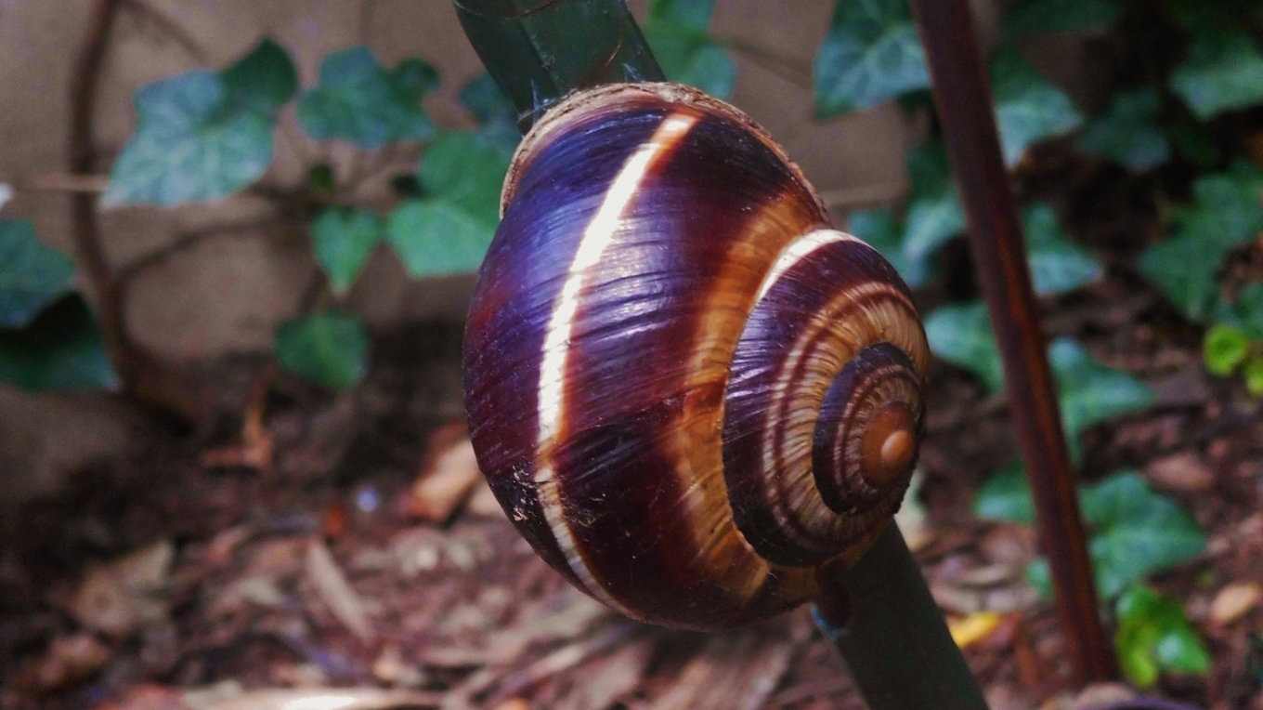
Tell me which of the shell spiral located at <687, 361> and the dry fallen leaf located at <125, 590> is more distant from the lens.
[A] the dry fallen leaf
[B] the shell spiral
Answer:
[A]
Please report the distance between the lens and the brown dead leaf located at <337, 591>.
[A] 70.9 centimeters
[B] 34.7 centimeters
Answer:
[B]
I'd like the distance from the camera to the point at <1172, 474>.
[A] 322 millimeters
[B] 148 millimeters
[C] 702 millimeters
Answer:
[A]
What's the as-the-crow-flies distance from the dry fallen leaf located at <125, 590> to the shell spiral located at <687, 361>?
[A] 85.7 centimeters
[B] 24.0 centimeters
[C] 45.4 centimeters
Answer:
[B]
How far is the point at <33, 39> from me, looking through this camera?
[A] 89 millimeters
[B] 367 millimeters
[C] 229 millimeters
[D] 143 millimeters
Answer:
[B]
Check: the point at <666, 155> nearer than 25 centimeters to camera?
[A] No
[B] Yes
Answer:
[B]
